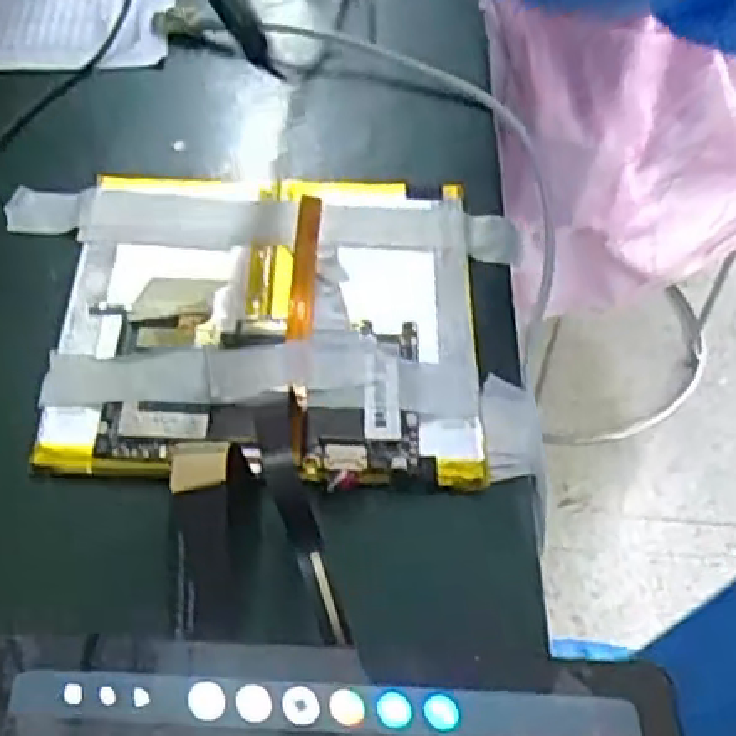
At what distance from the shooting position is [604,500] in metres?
1.164

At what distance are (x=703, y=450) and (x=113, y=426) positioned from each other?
105.8cm

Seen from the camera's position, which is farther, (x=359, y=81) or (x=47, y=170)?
(x=359, y=81)

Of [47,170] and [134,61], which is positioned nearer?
[47,170]

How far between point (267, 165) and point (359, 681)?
21.6 cm

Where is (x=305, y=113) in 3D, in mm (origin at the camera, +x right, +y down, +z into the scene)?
(-24, -98, 392)

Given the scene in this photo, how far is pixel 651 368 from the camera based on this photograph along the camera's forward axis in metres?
1.335

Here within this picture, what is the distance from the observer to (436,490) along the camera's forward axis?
0.281 metres

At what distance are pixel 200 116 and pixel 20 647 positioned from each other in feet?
0.755

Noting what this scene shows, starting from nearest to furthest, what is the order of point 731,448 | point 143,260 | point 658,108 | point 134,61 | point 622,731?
point 622,731, point 143,260, point 134,61, point 658,108, point 731,448

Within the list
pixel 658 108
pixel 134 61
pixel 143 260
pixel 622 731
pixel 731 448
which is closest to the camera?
pixel 622 731

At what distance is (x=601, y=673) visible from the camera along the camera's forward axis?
22.2 centimetres

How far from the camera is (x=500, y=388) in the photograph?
1.004ft

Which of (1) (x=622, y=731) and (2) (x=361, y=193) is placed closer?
(1) (x=622, y=731)

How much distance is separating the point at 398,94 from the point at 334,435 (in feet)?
0.566

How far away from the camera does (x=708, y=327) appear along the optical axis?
1309 mm

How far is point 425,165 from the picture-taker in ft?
1.248

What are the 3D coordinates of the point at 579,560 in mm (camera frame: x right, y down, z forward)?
(235, 216, 1123)

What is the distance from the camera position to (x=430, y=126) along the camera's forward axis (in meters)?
0.388

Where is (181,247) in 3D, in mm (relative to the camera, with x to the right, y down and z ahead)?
(-63, -40, 334)

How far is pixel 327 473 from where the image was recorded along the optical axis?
11.00 inches

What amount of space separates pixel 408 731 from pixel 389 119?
253mm
